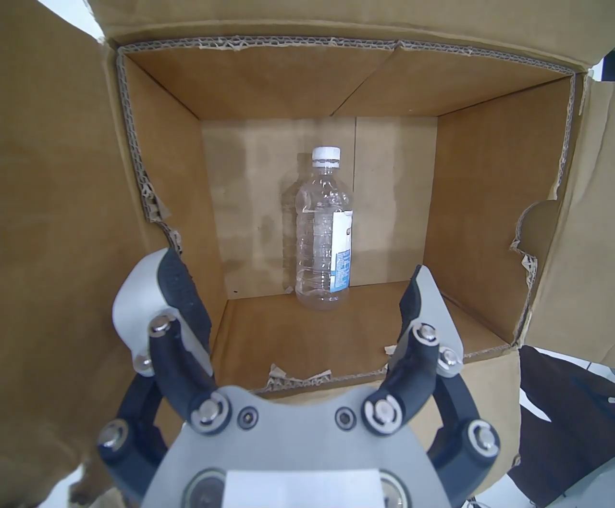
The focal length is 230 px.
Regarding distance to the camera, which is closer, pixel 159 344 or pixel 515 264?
pixel 159 344

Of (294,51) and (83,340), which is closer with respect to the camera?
(83,340)

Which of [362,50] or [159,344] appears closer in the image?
[159,344]

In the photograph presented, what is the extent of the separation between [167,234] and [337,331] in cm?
18.9

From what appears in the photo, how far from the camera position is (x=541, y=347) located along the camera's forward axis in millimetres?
201

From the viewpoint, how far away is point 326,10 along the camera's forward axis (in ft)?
0.331

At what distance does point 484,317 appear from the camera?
0.242 metres

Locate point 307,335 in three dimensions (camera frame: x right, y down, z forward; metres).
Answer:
(0.010, 0.086, 0.247)

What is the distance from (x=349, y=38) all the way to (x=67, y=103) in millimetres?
134

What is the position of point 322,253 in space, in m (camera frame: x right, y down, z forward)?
(0.027, -0.002, 0.260)

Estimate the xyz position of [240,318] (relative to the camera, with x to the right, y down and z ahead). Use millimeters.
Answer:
(-71, 76, 280)

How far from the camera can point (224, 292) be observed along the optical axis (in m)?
0.296

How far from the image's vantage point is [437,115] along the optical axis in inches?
10.36

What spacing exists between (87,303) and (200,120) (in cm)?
21.9

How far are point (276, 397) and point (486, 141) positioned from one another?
0.309m

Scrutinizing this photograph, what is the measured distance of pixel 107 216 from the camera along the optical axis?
4.13 inches

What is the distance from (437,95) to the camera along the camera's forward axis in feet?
0.641

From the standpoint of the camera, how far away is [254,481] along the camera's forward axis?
48mm

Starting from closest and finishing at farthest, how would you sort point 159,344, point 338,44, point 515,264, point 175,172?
point 159,344
point 338,44
point 175,172
point 515,264

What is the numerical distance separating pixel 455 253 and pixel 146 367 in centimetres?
32.1

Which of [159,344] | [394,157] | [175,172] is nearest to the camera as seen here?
[159,344]

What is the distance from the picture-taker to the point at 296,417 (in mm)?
58

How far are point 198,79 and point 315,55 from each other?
77 mm
